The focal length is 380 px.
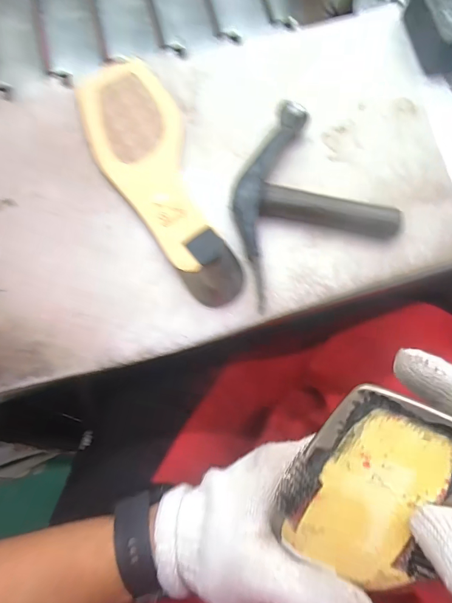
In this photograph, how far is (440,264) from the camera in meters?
0.305

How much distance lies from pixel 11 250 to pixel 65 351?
0.310 feet

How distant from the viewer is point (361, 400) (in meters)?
0.196

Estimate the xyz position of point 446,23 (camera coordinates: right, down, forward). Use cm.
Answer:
(18.5, -23.4, 31.9)

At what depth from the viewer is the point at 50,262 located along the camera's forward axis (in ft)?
0.984

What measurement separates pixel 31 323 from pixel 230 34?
0.370 m

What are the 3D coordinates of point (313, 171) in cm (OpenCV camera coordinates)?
(7.4, -10.9, 32.0)

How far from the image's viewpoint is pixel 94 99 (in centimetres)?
32.4

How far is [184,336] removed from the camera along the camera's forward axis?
0.292 meters

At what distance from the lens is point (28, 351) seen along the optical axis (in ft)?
0.917

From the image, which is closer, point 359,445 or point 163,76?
point 359,445

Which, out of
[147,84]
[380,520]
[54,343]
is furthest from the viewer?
[147,84]

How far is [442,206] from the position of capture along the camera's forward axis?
31.1 cm

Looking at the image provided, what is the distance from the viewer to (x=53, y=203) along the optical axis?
314mm

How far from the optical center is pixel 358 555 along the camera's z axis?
0.195 m

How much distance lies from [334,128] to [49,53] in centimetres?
32.1

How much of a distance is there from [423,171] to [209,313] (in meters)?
0.216

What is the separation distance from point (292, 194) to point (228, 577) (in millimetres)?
255

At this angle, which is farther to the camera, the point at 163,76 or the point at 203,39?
the point at 203,39

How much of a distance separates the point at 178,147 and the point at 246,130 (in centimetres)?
6.2

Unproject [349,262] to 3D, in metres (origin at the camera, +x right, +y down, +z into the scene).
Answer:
(0.099, -0.031, 0.302)

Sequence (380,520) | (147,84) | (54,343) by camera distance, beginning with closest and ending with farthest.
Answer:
(380,520) → (54,343) → (147,84)

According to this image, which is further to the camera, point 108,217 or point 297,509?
point 108,217
